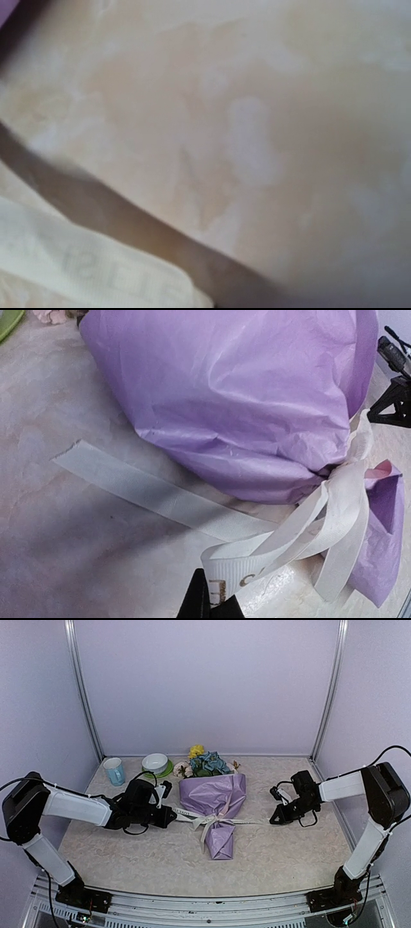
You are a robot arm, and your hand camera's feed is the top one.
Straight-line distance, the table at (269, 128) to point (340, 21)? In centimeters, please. My estimate is 3.6cm.
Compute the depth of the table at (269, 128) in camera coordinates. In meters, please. Somewhere near 0.090m.
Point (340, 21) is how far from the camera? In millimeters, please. Somewhere near 81mm.
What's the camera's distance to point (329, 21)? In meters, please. I'd estimate 0.083m.
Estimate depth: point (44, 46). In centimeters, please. I'd say 12.8cm.
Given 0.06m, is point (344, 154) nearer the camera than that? No.
